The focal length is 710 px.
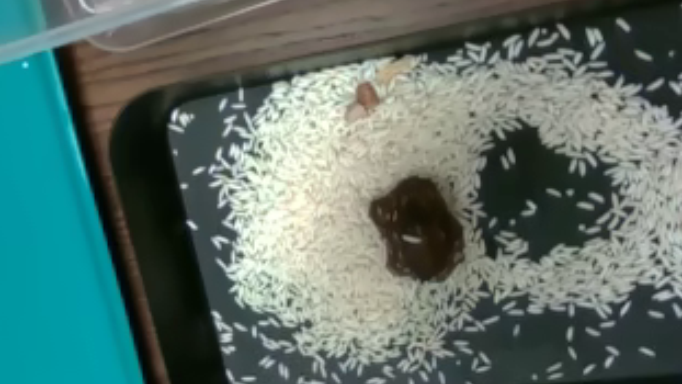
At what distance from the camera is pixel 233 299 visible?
0.32m

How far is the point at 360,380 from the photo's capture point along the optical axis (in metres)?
0.32

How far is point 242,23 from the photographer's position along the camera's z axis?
28.9 cm

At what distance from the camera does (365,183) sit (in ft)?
0.97

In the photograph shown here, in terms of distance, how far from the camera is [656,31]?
27.4 cm

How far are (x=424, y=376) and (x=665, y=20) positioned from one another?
0.17m

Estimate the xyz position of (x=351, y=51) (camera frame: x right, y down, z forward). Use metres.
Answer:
(0.003, -0.052, 0.269)

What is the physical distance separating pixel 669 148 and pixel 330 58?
0.431 ft

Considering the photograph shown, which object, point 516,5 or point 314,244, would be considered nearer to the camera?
point 516,5

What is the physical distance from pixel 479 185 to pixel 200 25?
0.423 ft

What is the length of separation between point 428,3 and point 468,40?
0.068 ft

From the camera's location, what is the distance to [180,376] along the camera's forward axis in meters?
0.32

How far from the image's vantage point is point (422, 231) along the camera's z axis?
0.906 ft

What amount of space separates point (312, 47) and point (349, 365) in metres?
0.14

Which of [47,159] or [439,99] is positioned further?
[47,159]

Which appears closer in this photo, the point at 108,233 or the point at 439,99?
the point at 439,99

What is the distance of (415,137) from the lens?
0.29 m

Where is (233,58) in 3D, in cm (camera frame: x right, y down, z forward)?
(-4.5, -5.5, 29.3)

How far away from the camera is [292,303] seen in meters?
0.31

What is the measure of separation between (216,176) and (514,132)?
122 mm

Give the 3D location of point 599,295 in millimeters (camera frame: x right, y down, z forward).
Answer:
(103, 42, 301)
